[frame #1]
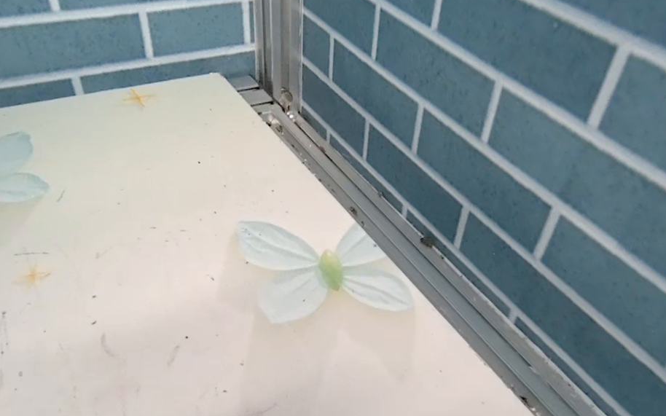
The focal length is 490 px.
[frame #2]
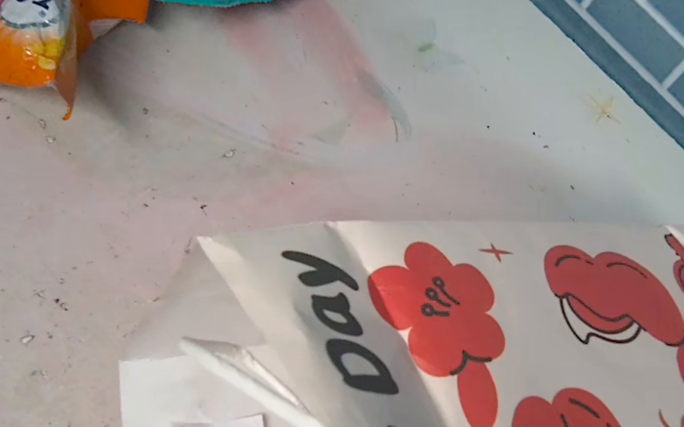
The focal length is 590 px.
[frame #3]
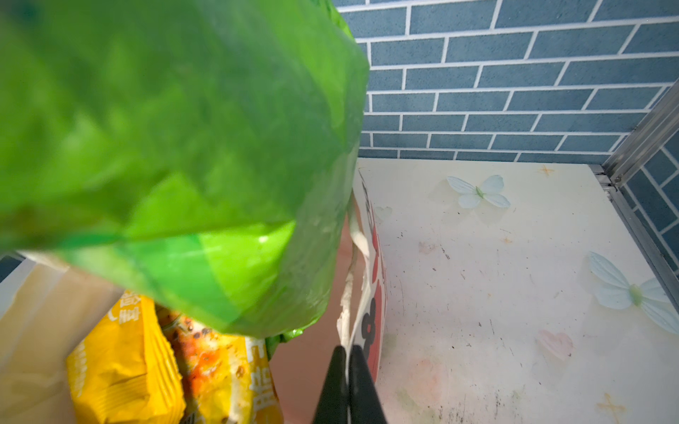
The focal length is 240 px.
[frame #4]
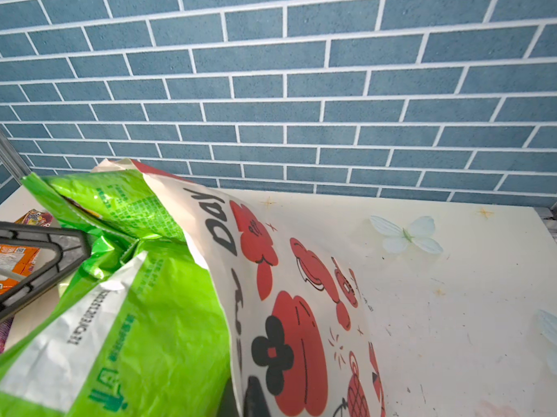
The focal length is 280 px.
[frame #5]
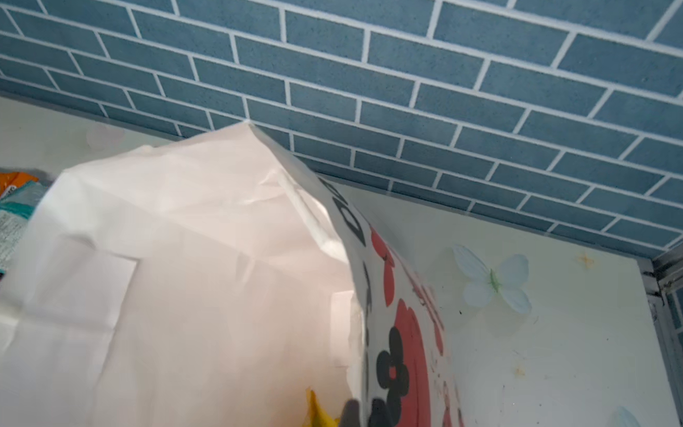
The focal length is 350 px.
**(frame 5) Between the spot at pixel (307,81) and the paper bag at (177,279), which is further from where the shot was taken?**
the spot at pixel (307,81)

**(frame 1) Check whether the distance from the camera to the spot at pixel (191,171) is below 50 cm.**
yes

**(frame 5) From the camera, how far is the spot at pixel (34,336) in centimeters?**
around 18.8 cm

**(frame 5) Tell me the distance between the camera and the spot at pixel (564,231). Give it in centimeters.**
around 50.5 cm

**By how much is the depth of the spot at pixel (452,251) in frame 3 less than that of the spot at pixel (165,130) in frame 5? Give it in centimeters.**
16.9 cm

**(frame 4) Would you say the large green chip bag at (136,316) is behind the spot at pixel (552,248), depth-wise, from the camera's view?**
no

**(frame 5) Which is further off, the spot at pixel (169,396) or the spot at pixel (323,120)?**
the spot at pixel (323,120)

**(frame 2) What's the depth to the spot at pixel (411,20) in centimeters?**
around 45.6 cm

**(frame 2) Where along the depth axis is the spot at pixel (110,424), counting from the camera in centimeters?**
around 28.4 cm

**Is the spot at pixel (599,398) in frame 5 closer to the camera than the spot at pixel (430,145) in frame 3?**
yes

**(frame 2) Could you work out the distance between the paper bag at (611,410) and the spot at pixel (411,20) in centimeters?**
around 34.8 cm

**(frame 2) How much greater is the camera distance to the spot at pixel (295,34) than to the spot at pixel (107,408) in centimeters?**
around 13.3 cm

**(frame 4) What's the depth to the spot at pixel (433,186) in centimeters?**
around 57.0 cm

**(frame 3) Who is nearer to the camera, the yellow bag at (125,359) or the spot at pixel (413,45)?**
the yellow bag at (125,359)

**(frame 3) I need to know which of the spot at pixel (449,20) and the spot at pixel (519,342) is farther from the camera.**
the spot at pixel (449,20)

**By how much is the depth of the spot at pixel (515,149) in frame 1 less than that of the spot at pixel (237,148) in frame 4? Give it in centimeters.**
26.5 cm

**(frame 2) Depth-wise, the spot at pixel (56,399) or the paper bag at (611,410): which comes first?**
the paper bag at (611,410)

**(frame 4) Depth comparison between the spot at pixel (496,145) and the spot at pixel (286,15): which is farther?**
the spot at pixel (496,145)

